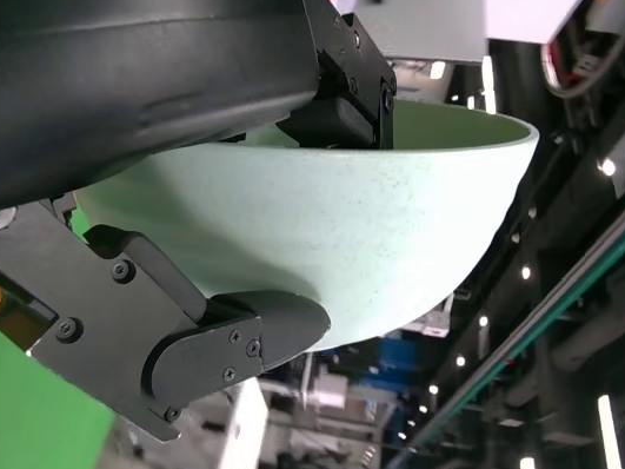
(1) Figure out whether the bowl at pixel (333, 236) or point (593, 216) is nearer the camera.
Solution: The bowl at pixel (333, 236).
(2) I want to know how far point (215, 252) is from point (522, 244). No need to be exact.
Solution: About 645 centimeters.
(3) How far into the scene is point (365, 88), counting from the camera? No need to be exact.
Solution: About 15 centimeters.
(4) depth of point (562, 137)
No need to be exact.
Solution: About 510 centimeters.
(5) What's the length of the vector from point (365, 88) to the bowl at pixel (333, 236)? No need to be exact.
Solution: About 5 centimeters.
